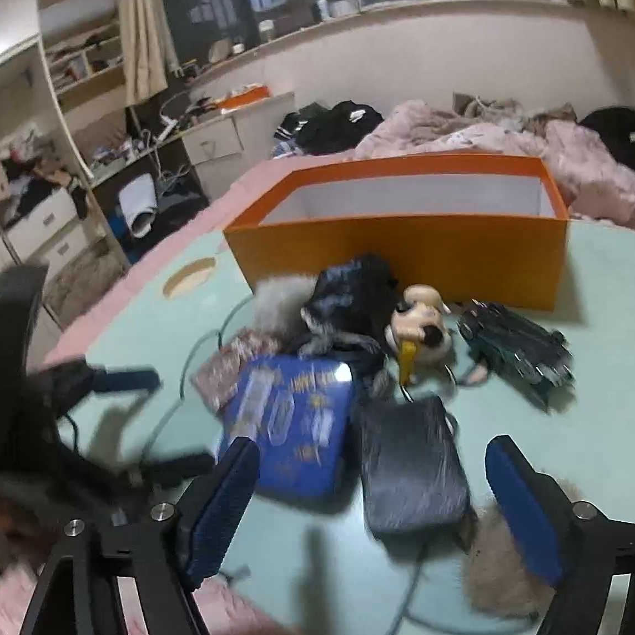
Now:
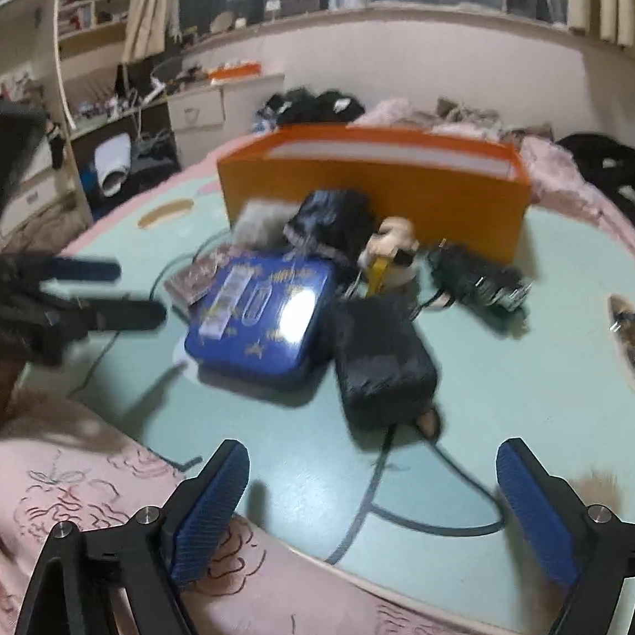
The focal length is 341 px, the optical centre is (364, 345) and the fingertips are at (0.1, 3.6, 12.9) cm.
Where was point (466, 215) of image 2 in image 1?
[498, 263]
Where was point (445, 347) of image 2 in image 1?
[484, 434]
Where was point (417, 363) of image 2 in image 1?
[446, 483]
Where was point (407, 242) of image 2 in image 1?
[434, 318]
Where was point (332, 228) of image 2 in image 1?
[352, 309]
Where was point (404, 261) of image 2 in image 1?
[434, 341]
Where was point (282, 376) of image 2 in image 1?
[316, 497]
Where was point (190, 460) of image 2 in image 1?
[236, 570]
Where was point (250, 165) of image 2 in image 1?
[258, 232]
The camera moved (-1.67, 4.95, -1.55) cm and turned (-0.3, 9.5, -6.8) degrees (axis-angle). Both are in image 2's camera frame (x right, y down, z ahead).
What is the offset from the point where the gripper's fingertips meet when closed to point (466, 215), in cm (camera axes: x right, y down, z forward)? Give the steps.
In image 1: (498, 263)
Lens distortion: too large to triangulate
Depth: about 23.2 cm
Right of the camera: about 7.5 cm
Down from the camera: about -9.6 cm
Offset = (right, down, depth) - fingertips = (7.5, -9.6, 23.2) - (0.1, 3.6, 12.9) = (7.4, -13.2, 10.3) cm
Between the fingers? no
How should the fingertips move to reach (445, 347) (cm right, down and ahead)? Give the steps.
In image 1: (484, 434)
Lens distortion: small
Corrected for the turn = (484, 434) rotated by (0.3, -9.5, 6.8) degrees = (413, 438)
Disparity in y = 438 - 347 = 91 px
Pixels from centre = 438 - 345 = 93 px
Depth = (focal length * move down - pixels from centre * move ahead) / disparity = (341 * 4.95 - 93 * (-1.55)) / 91 = (1687.95 - (-144.15)) / 91 = 1832.1 / 91 = 20.1 cm
Right of the camera = (x - centre x) * depth / focal length = (445 - 364) * 20.1 / 341 = 4.8 cm
Down from the camera = (y - centre y) * depth / focal length = (347 - 345) * 20.1 / 341 = 0.1 cm
Offset = (right, down, depth) - fingertips = (4.8, 0.1, 20.1) - (0.1, 3.6, 12.9) = (4.7, -3.5, 7.2) cm
Between the fingers? no
